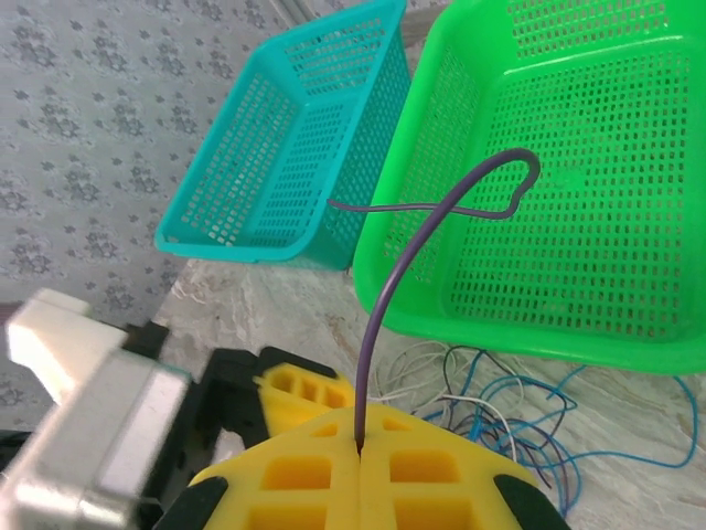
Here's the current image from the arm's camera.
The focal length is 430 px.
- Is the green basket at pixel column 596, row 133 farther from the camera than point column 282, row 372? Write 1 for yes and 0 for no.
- 1
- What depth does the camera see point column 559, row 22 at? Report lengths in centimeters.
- 42.5 centimeters
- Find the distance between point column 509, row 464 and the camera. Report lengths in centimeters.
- 6.6 centimeters
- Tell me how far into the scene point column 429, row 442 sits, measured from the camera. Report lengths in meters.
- 0.074 meters
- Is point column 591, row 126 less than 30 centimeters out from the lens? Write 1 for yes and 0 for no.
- 0
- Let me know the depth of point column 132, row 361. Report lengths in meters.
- 0.124 meters
